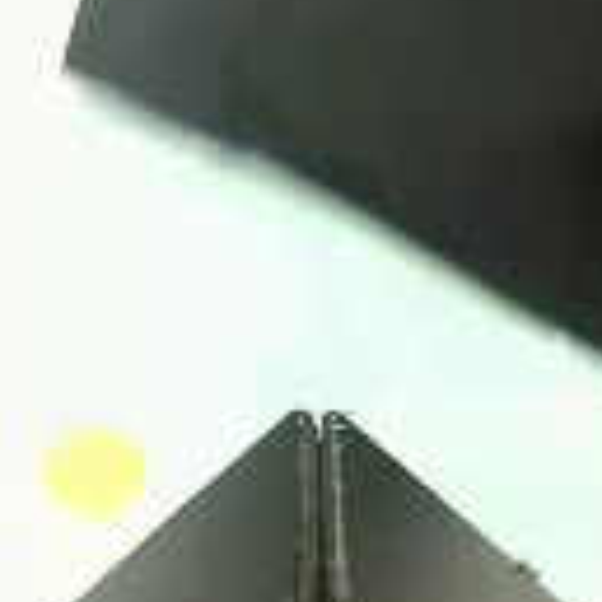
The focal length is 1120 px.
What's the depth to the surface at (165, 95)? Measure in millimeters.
approximately 401 mm

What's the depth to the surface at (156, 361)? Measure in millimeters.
approximately 396 mm

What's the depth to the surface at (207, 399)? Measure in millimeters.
approximately 401 mm

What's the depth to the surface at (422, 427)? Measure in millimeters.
approximately 425 mm

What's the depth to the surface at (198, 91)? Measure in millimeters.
approximately 404 mm

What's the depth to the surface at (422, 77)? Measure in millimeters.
approximately 428 mm

